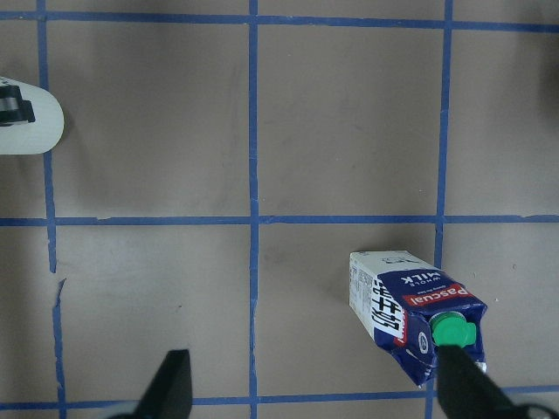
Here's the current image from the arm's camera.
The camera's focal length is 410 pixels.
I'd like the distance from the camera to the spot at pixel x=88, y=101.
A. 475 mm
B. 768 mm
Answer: A. 475 mm
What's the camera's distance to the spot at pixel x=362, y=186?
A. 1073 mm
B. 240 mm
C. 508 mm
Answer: C. 508 mm
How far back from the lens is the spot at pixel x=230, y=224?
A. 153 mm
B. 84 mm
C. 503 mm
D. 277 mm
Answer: C. 503 mm
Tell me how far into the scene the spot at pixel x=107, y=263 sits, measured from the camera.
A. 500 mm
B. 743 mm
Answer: A. 500 mm
